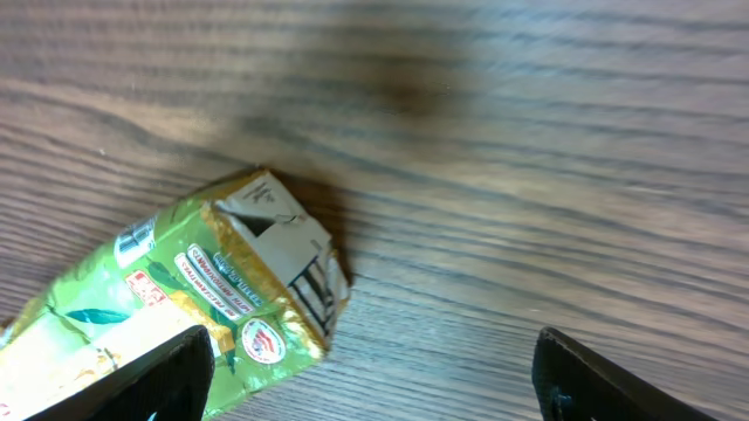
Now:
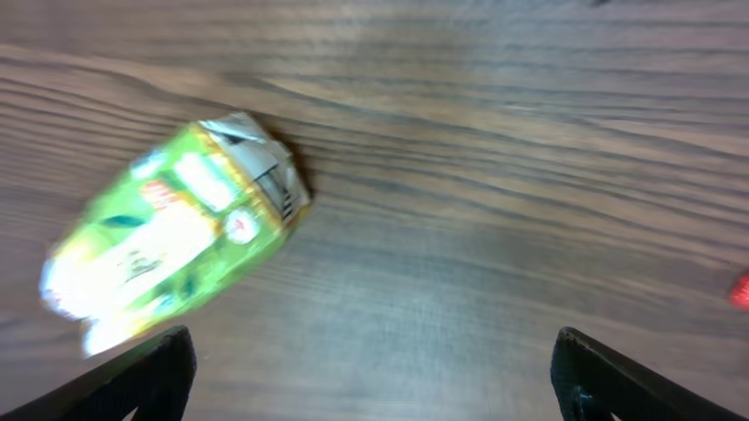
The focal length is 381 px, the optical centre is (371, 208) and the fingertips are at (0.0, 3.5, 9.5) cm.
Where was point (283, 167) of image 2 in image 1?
[324, 259]
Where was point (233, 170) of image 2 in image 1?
[258, 273]
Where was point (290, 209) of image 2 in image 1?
[332, 315]
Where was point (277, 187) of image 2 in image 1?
[317, 290]
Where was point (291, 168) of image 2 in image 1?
[334, 257]
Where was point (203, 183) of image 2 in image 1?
[213, 284]
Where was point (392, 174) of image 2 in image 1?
[460, 262]
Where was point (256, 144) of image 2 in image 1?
[289, 227]
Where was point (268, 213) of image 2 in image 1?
[307, 329]
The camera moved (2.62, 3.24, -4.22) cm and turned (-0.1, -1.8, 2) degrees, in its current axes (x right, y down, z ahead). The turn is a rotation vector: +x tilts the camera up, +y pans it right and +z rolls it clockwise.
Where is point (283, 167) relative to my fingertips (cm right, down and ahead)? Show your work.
Match in image 1: (324, 259)
Lens distortion: small
Corrected for the turn = (324, 259) rotated by (0.1, 1.8, -2) degrees = (338, 260)
Disparity in y = 260 − 167 = 93 px
Pixels from centre = 260 − 208 = 52 px
Depth = (focal length × move down − pixels from centre × move ahead) / disparity = (381 × 3.24 − 52 × (-4.22)) / 93 = (1234.44 − (-219.44)) / 93 = 1453.88 / 93 = 15.6 cm
Right of the camera = (x − centre x) × depth / focal length = (283 − 371) × 15.6 / 381 = -3.6 cm
Down from the camera = (y − centre y) × depth / focal length = (167 − 208) × 15.6 / 381 = -1.7 cm
Offset = (right, down, depth) − fingertips = (-3.6, -1.7, 15.6) − (0.0, 3.5, 9.5) = (-3.6, -5.2, 6.1) cm
Would the fingertips close on that exact spot? no
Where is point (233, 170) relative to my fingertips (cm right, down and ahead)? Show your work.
Match in image 1: (258, 273)
Lens distortion: small
Corrected for the turn = (258, 273) rotated by (0.1, 1.8, -2) degrees = (273, 275)
Disparity in y = 275 − 170 = 105 px
Pixels from centre = 275 − 208 = 67 px
Depth = (focal length × move down − pixels from centre × move ahead) / disparity = (381 × 3.24 − 67 × (-4.22)) / 105 = (1234.44 − (-282.74)) / 105 = 1517.18 / 105 = 14.4 cm
Right of the camera = (x − centre x) × depth / focal length = (233 − 371) × 14.4 / 381 = -5.2 cm
Down from the camera = (y − centre y) × depth / focal length = (170 − 208) × 14.4 / 381 = -1.4 cm
Offset = (right, down, depth) − fingertips = (-5.2, -1.4, 14.4) − (0.0, 3.5, 9.5) = (-5.2, -4.9, 4.9) cm
Would the fingertips close on that exact spot? no
